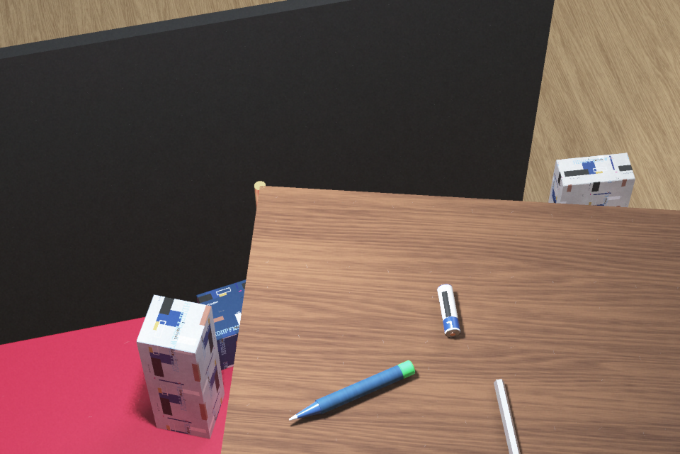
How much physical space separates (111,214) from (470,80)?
1.906ft

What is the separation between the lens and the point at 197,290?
234.0 centimetres

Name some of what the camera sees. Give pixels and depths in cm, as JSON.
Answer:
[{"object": "marker", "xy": [358, 390], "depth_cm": 123.3}]

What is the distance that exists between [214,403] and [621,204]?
54.5 centimetres

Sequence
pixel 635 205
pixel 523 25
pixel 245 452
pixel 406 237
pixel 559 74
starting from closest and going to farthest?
pixel 245 452 < pixel 406 237 < pixel 523 25 < pixel 635 205 < pixel 559 74

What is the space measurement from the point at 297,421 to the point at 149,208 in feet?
3.165

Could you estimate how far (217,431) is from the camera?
5.431 feet

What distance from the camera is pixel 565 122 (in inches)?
120.13

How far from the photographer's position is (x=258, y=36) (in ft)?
6.223

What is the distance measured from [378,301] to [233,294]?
1.366ft

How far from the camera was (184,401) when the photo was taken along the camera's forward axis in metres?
1.588

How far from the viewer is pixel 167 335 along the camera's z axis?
1506mm

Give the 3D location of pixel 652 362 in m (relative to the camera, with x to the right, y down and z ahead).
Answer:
(0.283, 0.123, 1.262)

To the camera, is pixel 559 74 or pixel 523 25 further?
pixel 559 74

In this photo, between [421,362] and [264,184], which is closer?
[421,362]

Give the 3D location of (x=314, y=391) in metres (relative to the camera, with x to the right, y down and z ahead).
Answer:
(-0.023, 0.147, 1.248)

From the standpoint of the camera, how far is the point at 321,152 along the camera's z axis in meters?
2.125

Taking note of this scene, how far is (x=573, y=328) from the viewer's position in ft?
4.215
